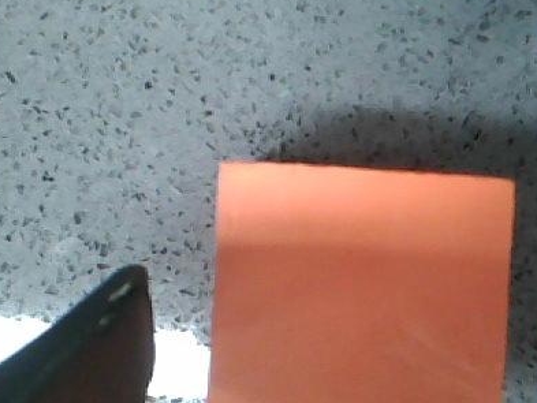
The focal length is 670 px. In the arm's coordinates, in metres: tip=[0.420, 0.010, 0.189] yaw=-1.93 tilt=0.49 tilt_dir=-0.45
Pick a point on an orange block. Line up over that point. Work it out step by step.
Orange block: at (360, 314)
Going straight down, the gripper lands at: (361, 300)
Offset right in the picture ≈ 0.000 m
Offset up in the picture ≈ -0.002 m
Picture right, in the arm's axes = (cos(yaw), sin(yaw)) = (cos(-1.93), sin(-1.93)) = (-0.352, -0.936)
Picture up, in the arm's axes = (-sin(yaw), cos(yaw)) = (0.936, -0.352)
Move = offset right · picture right + offset up · picture up = 0.000 · (-0.352, -0.936) + (-0.002) · (0.936, -0.352) = (-0.002, 0.001) m
Target = tip + move = (0.420, 0.010) + (-0.002, 0.001) = (0.418, 0.011) m
Length of the move = √((-0.002)² + 0.001²) = 0.002 m
Lined up to begin with (within 0.02 m)? 0.002 < 0.02, so yes
